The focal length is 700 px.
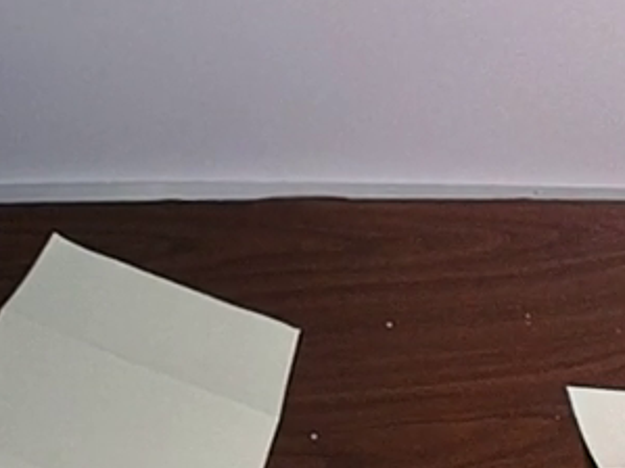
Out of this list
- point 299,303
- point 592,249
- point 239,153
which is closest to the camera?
point 299,303

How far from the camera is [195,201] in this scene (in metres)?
0.551

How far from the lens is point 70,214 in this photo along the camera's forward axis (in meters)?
0.496

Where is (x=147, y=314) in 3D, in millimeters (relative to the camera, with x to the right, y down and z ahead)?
(-109, 54, 455)

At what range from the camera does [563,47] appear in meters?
0.620

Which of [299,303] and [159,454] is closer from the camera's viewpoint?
[159,454]

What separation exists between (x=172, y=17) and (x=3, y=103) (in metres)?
0.134

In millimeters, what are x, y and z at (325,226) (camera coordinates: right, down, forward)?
(10, -6, 583)

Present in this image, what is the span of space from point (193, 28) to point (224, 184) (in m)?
0.147

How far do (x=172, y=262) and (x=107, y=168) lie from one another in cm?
9.9

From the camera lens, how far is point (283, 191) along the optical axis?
595mm

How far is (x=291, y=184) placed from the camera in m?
0.614

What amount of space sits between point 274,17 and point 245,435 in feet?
0.946

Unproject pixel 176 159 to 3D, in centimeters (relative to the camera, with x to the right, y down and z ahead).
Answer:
(-10.8, -5.9, 55.3)

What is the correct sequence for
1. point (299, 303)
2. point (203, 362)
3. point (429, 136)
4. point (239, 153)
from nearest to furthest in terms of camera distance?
1. point (203, 362)
2. point (299, 303)
3. point (239, 153)
4. point (429, 136)

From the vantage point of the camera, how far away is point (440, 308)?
22.01 inches

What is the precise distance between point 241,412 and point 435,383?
154 mm

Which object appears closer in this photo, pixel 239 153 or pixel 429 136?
pixel 239 153

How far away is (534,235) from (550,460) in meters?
0.257

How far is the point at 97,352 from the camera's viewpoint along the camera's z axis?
1.380ft

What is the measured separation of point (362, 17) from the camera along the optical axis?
0.519 meters

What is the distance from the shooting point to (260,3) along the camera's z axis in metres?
0.478

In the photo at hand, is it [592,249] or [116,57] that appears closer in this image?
[116,57]
